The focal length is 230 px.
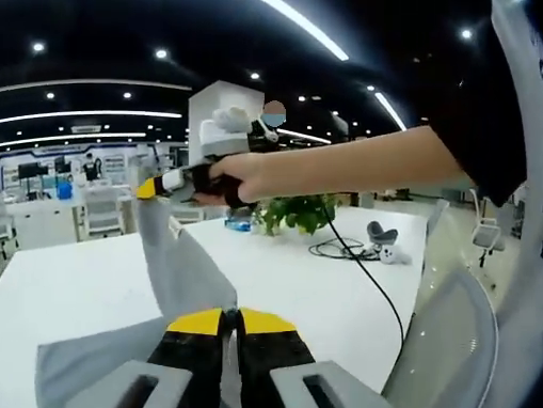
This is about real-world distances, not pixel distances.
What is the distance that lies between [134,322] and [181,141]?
18.389ft

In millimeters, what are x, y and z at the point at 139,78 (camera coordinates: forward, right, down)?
(2986, -2211, -2216)

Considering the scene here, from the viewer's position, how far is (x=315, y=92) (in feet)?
13.63

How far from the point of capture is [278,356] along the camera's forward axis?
0.07 metres

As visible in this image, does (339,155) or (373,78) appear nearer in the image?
(339,155)

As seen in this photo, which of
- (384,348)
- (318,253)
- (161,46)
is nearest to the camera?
(384,348)

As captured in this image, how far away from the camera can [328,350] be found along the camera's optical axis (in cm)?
35.3

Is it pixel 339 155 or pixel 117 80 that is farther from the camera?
pixel 117 80

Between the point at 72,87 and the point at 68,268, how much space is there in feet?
14.18

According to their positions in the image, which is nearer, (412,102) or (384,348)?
(384,348)

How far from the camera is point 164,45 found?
92.10 inches

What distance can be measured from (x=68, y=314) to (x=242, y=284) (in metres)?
0.49

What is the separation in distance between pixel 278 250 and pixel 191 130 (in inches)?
152.37

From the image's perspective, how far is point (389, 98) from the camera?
4.04 meters

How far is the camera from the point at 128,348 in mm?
293

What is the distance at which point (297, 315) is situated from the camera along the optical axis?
47.3 centimetres

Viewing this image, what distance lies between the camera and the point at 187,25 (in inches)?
80.20

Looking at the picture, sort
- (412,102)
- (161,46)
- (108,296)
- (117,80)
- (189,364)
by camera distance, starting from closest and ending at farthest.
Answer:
1. (189,364)
2. (108,296)
3. (161,46)
4. (117,80)
5. (412,102)

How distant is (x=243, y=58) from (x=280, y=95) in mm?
1464

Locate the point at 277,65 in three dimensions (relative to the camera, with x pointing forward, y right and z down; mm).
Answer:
(3230, 174, -2264)

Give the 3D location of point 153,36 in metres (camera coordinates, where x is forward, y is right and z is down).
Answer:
(2.088, -1.476, -2.260)

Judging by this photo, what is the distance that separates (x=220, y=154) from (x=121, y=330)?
41.0 cm

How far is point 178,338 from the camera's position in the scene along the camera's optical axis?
0.07 meters
